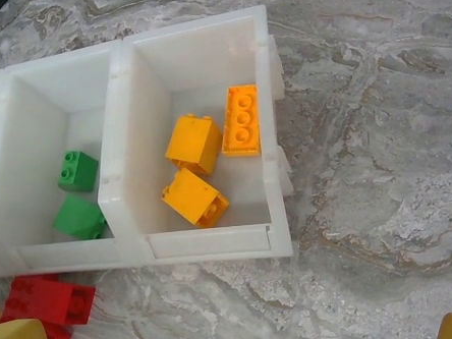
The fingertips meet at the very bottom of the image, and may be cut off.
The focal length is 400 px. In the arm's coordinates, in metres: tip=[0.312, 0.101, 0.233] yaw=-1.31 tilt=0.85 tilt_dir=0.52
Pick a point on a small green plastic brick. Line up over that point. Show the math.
Small green plastic brick: at (79, 220)
Going straight down, the gripper lands at: (327, 338)
Offset right in the picture ≈ -0.199 m
Offset up in the picture ≈ 0.099 m
Picture right, in the arm's axes = (cos(yaw), sin(yaw)) = (cos(-1.31), sin(-1.31)) = (0.258, -0.966)
Picture up, in the arm's axes = (-sin(yaw), cos(yaw)) = (0.966, 0.258)
Move = offset right · picture right + offset up · picture up = -0.199 · (0.258, -0.966) + 0.099 · (0.966, 0.258) = (0.044, 0.218) m
Target = tip + move = (0.312, 0.101) + (0.044, 0.218) = (0.356, 0.319) m
Length of the move = √(0.044² + 0.218²) = 0.222 m
Lined up before the move (within 0.02 m)? 0.222 ≥ 0.02, so no
